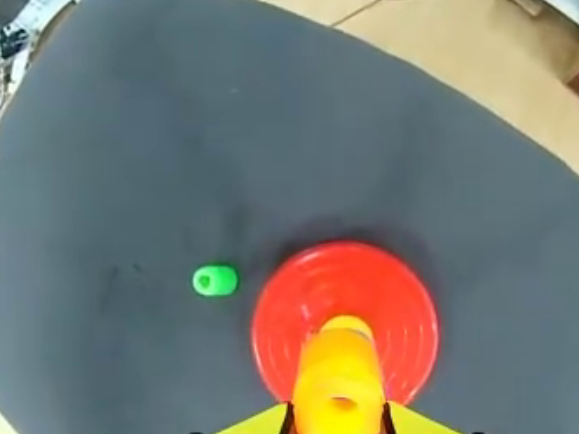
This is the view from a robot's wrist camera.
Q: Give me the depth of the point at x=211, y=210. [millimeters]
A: 376 millimeters
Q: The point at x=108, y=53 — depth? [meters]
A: 0.439 meters
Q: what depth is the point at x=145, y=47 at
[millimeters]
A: 429 millimeters
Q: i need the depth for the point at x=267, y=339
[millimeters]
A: 327 millimeters
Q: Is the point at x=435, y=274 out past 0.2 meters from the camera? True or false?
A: True
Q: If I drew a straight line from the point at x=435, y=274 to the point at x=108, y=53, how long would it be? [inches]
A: 19.8 inches
